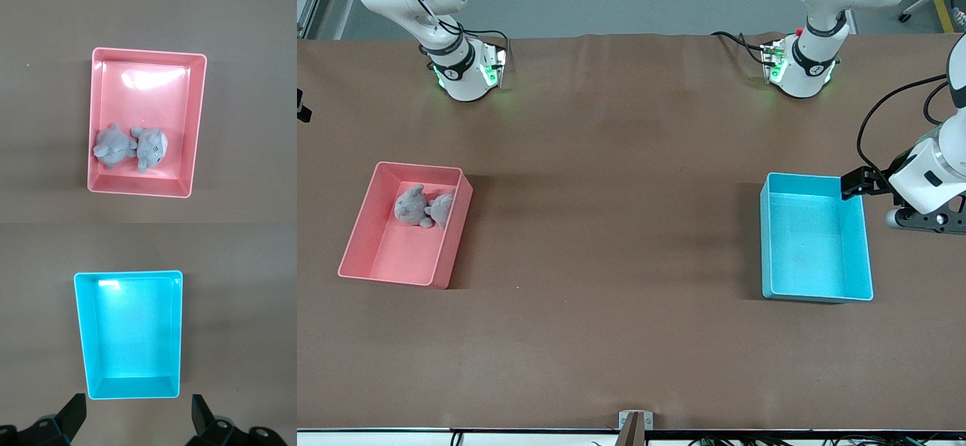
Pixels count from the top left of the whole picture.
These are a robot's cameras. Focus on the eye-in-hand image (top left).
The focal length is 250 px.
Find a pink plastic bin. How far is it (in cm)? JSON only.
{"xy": [197, 123], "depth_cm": 54.5}
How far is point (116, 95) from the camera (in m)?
0.633
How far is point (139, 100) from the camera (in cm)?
63.4
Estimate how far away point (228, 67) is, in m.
0.611
